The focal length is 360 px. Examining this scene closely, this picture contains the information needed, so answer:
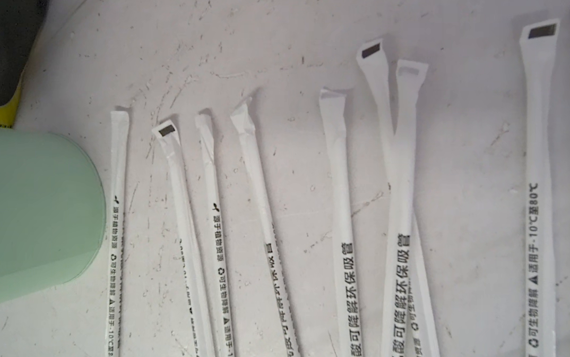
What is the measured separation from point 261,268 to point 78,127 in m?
0.161

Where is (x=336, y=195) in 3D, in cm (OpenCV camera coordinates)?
(2.8, 0.9, 20.2)

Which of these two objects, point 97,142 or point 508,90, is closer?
point 508,90

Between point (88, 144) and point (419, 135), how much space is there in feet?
0.709

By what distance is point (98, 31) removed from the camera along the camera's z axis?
244mm

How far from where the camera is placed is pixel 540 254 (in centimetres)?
17.8

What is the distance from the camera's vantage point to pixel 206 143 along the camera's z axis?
218 mm

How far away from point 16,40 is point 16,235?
0.130 meters

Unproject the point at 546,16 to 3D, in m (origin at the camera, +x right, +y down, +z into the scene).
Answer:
(0.123, -0.071, 0.181)

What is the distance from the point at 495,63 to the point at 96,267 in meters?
0.271

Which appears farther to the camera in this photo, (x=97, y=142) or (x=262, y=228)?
(x=97, y=142)

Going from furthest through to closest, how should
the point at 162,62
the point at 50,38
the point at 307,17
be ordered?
1. the point at 50,38
2. the point at 162,62
3. the point at 307,17

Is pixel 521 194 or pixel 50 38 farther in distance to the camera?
pixel 50 38

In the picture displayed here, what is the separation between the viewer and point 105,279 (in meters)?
0.244

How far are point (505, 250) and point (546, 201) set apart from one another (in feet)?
0.092

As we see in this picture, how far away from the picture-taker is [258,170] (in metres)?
0.212

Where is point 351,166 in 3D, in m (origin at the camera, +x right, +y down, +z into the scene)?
(0.036, -0.006, 0.202)

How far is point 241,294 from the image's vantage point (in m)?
0.219

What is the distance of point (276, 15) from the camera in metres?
0.213

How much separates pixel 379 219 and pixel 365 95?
63 mm

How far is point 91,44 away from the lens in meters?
0.245

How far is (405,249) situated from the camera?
0.607ft

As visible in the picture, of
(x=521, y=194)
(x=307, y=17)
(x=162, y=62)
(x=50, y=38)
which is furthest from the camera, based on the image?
(x=50, y=38)
